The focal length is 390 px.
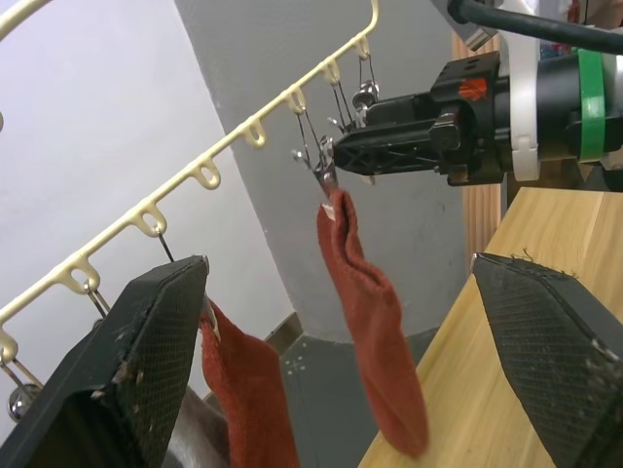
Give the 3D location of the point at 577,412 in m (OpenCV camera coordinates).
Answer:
(0.047, 0.031, 0.065)

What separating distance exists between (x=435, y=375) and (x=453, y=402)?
0.03 metres

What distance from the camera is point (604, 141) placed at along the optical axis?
161 millimetres

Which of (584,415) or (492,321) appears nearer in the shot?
(584,415)

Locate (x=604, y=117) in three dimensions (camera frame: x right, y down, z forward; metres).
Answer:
(0.123, -0.047, 0.157)

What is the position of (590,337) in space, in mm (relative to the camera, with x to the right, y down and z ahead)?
(46, 17, 62)

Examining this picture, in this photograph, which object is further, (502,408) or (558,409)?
(502,408)

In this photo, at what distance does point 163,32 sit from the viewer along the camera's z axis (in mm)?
828

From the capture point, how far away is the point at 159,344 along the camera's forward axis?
7.0cm

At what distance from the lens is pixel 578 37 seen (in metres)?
0.13

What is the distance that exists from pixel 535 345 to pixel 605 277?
395mm

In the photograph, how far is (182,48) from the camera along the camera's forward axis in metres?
0.86

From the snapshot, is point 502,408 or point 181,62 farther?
point 181,62

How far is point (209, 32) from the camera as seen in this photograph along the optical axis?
2.751 feet

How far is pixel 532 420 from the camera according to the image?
0.08 m

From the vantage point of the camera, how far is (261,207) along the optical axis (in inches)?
40.12

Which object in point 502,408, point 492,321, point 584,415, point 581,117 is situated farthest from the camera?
point 502,408

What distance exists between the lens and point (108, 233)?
157 millimetres

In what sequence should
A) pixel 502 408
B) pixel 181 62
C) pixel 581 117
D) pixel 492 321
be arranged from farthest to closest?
pixel 181 62 → pixel 502 408 → pixel 581 117 → pixel 492 321

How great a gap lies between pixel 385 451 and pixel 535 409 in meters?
0.25

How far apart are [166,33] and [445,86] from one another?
2.714 feet
